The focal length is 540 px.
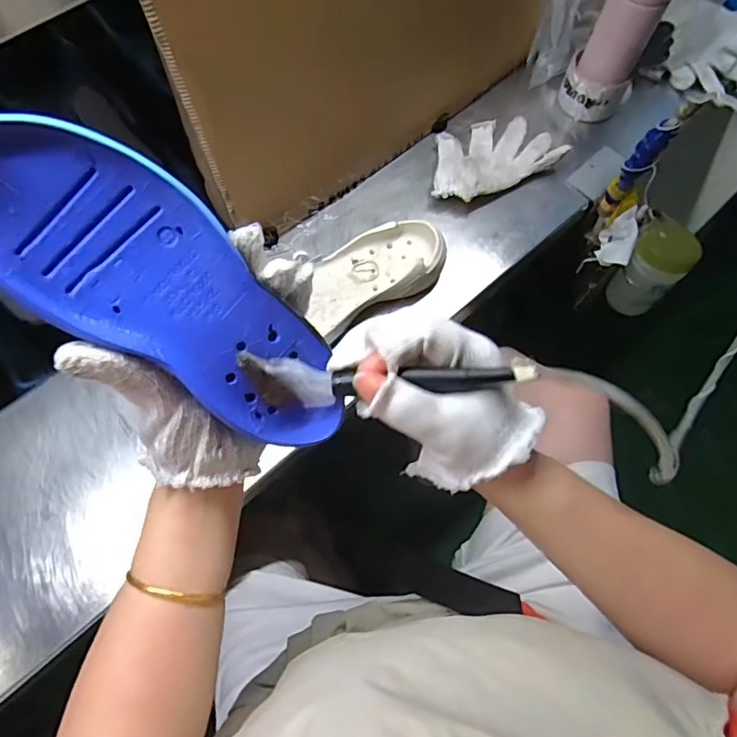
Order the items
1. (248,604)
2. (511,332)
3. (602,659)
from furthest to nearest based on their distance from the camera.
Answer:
(511,332)
(248,604)
(602,659)

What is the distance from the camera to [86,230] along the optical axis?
0.860 ft

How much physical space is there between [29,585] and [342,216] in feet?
1.678

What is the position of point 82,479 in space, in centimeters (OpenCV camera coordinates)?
(-29.0, 11.0, 55.4)

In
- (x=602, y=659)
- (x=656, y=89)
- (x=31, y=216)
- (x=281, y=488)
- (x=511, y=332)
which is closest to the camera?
(x=31, y=216)

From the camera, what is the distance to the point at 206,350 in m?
0.300

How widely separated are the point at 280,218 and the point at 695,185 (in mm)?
857

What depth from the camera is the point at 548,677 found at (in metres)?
0.259

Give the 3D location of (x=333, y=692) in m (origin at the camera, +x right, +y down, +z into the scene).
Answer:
(-0.015, 0.140, 0.244)

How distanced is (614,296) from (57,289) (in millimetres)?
755

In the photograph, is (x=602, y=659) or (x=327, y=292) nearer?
(x=602, y=659)

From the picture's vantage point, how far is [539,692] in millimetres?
249

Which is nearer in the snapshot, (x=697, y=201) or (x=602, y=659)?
(x=602, y=659)

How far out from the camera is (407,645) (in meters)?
0.286

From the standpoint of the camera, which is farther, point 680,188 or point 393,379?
point 680,188

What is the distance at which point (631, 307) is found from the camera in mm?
796

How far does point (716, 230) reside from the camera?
3.152 ft

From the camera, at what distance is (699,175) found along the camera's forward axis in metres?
1.011

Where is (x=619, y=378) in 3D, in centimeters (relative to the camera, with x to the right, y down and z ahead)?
(65.7, 2.1, 142.3)

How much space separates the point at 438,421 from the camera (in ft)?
0.955

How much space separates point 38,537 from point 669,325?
118.4 centimetres

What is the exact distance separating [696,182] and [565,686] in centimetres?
107.4

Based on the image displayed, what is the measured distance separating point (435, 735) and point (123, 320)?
0.760 feet
